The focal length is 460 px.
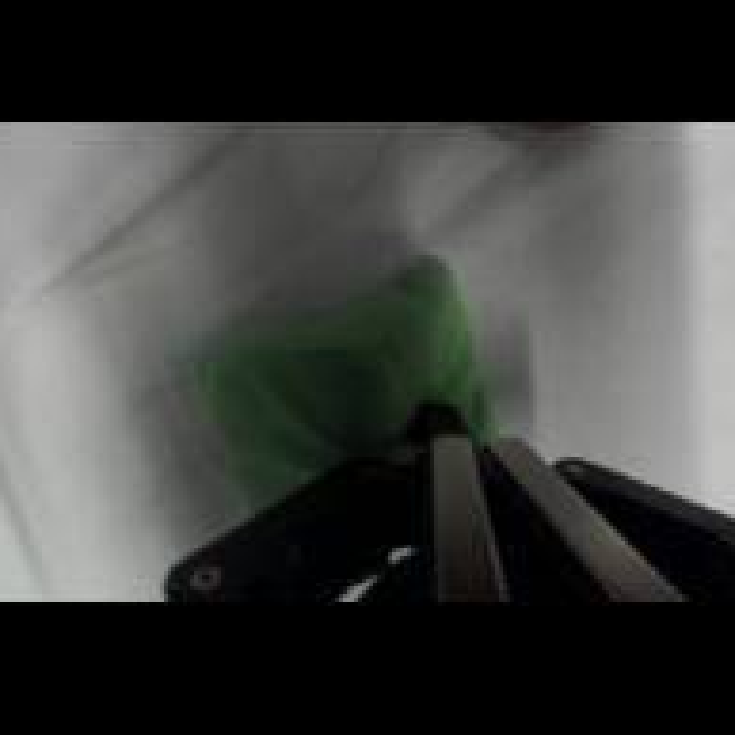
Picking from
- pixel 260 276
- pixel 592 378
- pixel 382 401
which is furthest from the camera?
pixel 592 378

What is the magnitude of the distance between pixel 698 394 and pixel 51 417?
25.3 centimetres

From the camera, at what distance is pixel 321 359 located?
138 mm

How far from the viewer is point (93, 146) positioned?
0.14m

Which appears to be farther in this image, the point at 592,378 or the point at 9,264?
the point at 592,378

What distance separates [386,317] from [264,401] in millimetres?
47

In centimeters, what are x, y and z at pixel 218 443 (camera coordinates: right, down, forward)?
(-5.6, 2.9, 17.0)

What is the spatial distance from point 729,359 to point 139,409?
0.771ft

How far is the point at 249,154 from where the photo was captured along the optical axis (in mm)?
151

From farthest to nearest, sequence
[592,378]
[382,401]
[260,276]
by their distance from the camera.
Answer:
[592,378], [260,276], [382,401]

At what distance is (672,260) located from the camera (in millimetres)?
184

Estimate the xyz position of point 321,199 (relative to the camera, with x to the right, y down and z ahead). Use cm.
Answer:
(-1.6, -5.8, 15.8)

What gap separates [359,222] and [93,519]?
14.8cm

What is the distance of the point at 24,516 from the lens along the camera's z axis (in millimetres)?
164

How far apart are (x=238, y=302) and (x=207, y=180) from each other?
0.04m

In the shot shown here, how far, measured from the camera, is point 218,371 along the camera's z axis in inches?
5.88

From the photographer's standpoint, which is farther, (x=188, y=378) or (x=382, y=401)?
(x=188, y=378)

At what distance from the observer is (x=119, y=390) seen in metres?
0.16

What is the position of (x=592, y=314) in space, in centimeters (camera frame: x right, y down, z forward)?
(8.7, -2.1, 18.3)

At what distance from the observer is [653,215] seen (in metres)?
0.18

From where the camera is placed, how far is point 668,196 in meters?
0.18

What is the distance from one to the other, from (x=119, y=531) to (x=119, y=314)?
8.3cm

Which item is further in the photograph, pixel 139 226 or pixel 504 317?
pixel 504 317
